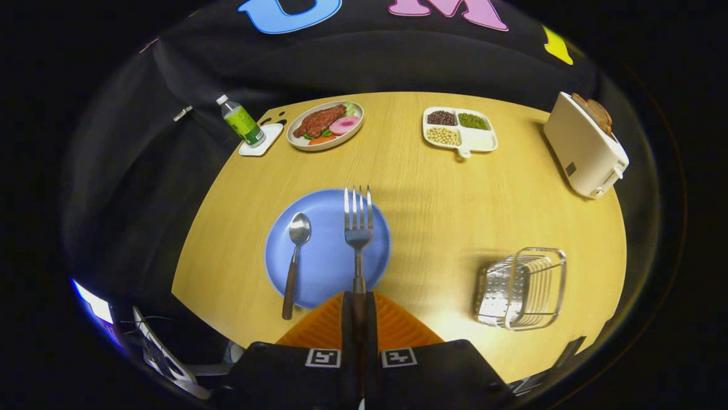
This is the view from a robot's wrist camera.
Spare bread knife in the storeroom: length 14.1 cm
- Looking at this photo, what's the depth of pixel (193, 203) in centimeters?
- The camera is 76.3 centimeters from pixel (193, 203).
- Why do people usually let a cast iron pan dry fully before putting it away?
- To stop it rusting
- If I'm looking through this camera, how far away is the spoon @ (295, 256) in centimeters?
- The spoon @ (295, 256) sits about 30.3 centimeters away.
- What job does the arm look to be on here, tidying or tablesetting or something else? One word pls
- Tablesetting
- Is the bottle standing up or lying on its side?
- The bottle is standing upright.
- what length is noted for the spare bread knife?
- 14.1 cm
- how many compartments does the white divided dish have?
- The white dish has three compartments.
